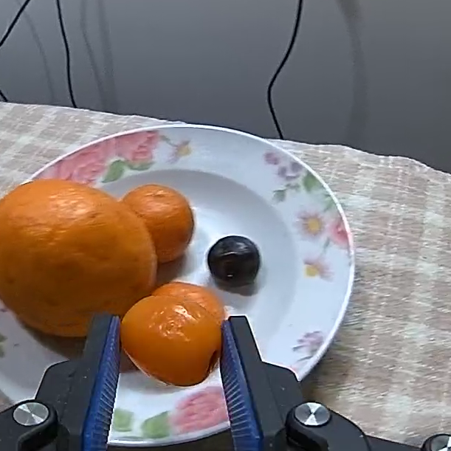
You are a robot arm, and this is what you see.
Input: To grasp the small mandarin located at (171, 341), what opening width is needed? Answer in a sentence.
Output: I'd say 0.028 meters.
Input: Please identify which of the big orange located at (69, 255) and the small mandarin located at (171, 341) is nearest the camera. Answer in a sentence.
Output: Pretty sure it's the small mandarin.
Input: what depth is the flowered plate at
Answer in a sentence.
Output: That's 0.241 meters.
